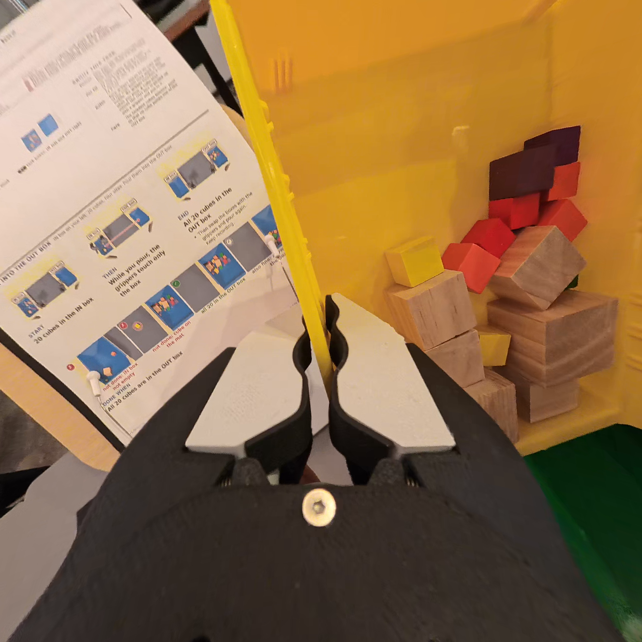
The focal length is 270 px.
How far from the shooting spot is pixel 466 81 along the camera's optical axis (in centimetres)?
16.5

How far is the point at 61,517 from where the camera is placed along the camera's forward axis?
0.492 metres

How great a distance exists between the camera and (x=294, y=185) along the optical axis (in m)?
0.166

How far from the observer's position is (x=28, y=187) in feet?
0.800

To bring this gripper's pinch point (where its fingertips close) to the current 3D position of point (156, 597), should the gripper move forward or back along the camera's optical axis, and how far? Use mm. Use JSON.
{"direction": "back", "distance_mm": 104}

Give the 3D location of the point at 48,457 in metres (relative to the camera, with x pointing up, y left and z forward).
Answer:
(-0.820, 1.636, 1.620)

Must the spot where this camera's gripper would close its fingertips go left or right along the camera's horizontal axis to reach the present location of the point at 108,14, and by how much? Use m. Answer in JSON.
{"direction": "left", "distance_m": 0.205}

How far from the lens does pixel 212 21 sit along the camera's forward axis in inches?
116.50

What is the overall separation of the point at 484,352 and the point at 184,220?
0.905 ft

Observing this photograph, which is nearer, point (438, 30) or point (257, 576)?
point (257, 576)

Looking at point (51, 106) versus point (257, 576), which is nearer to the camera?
point (257, 576)

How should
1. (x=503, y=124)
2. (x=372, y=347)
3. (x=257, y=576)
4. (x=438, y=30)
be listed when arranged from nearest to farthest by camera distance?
(x=257, y=576), (x=372, y=347), (x=438, y=30), (x=503, y=124)

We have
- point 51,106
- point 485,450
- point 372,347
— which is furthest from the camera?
point 51,106

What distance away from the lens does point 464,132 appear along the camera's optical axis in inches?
6.83

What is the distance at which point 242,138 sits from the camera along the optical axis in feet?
0.802

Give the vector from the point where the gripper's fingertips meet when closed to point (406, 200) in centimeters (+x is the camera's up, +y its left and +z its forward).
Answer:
(7.0, -5.6, 3.6)

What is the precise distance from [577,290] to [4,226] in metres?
0.469

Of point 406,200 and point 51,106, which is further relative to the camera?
point 51,106

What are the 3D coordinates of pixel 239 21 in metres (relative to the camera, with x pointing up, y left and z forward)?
(0.137, 0.037, 0.123)

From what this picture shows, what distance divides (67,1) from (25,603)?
834mm

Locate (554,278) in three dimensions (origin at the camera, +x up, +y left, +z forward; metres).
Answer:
(0.027, -0.148, 0.171)

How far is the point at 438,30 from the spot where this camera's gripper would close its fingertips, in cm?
16.7

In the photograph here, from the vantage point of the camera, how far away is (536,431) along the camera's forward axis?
19.2cm

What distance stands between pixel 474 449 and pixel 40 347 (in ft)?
1.167

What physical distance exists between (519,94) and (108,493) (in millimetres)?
273

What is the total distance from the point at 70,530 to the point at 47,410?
386mm

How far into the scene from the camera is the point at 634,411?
0.183 meters
